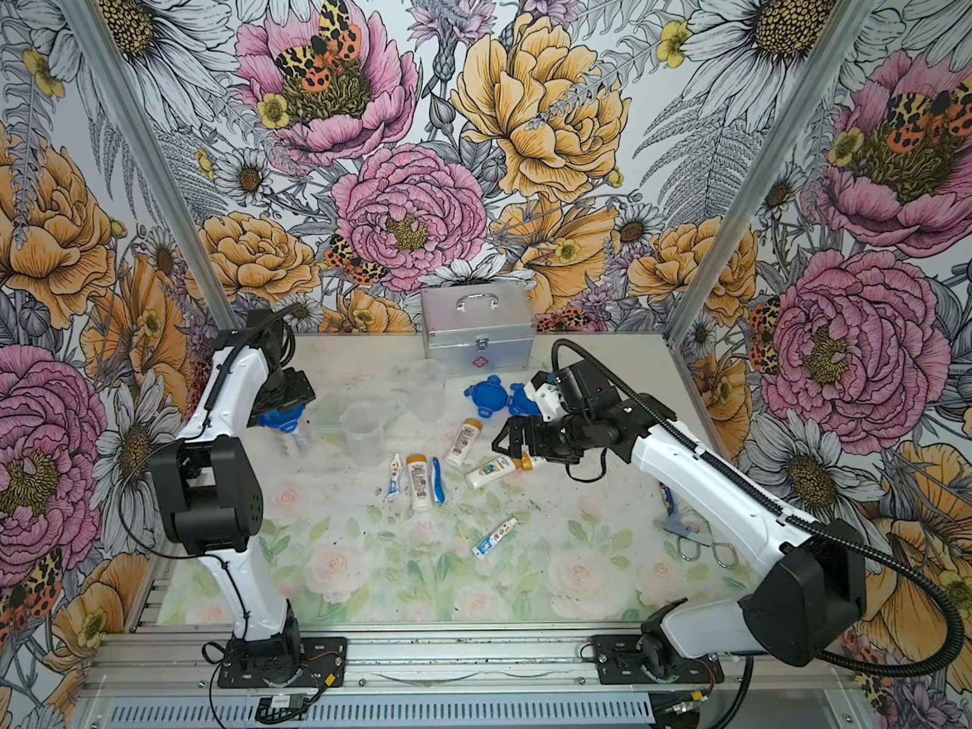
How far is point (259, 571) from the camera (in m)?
0.607
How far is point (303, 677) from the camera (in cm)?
73.6
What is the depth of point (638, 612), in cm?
80.7
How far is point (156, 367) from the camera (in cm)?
92.8
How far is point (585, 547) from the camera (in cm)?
88.1
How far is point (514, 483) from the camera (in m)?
0.966
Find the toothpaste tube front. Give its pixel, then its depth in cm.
(484, 545), 87.1 cm
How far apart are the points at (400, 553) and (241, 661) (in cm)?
30.6
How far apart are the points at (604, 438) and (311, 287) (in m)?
0.838
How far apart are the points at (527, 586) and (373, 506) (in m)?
0.329
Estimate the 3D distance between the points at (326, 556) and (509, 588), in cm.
34.2
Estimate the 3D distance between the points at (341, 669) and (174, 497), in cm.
43.5
